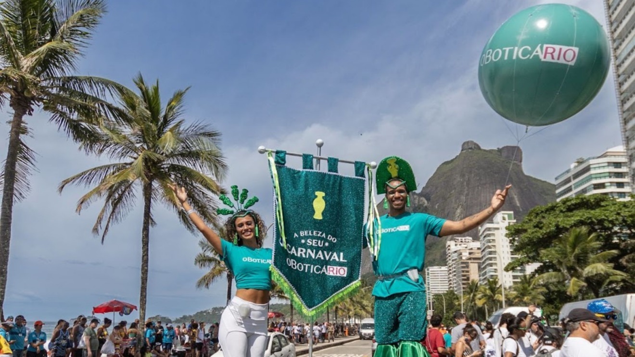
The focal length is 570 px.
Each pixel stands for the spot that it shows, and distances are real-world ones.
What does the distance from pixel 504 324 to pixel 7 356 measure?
27.2 ft

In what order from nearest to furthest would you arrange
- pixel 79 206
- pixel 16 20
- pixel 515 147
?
pixel 515 147 < pixel 16 20 < pixel 79 206

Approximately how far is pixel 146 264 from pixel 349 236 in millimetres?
14154

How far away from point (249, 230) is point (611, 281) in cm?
3642

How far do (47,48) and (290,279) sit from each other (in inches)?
440

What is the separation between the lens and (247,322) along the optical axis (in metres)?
4.69

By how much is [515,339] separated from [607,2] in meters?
64.7

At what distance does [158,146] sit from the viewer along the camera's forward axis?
18.5 m

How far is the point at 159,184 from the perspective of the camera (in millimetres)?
18547

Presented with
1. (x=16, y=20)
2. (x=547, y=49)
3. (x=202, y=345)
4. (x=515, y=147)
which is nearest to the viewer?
(x=547, y=49)

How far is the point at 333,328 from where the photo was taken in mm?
47375

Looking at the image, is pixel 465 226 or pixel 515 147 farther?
pixel 515 147

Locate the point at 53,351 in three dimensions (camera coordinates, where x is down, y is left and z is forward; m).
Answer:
(4.49, 6.86, 14.73)

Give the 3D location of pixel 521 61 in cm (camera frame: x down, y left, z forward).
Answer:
(-135, -234, 652)

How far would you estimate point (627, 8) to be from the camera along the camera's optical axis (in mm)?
56250

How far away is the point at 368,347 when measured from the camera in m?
34.7

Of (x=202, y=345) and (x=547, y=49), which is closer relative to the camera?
(x=547, y=49)

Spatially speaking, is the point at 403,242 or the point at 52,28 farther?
the point at 52,28

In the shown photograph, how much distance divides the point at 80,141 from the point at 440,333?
11.3 metres

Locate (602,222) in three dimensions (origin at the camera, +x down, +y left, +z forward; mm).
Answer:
(2955, -19241, 38344)

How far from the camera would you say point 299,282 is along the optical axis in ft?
17.0

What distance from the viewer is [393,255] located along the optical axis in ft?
14.1

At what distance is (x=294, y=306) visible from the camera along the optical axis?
530 centimetres
